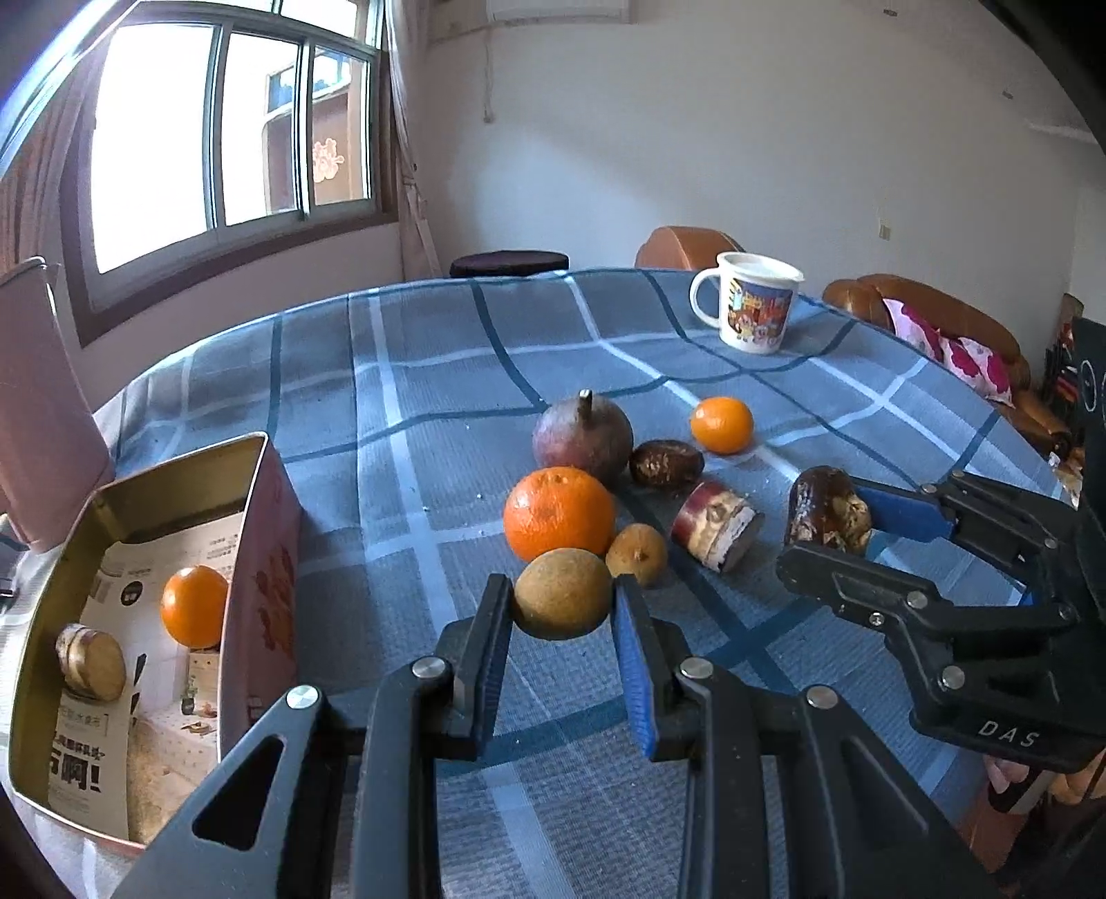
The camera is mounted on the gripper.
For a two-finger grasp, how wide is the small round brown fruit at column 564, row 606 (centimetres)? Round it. My estimate is 3 cm.
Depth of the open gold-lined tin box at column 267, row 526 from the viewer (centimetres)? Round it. About 15 cm from the camera.
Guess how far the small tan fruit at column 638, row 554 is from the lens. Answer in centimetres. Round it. That's 16 cm.
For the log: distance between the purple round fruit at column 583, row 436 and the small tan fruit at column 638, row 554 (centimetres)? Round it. roughly 6 cm
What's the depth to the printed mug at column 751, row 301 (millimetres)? The printed mug at column 751, row 301 sits about 381 mm away.
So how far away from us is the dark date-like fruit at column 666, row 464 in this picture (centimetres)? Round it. The camera is 21 cm from the dark date-like fruit at column 666, row 464.
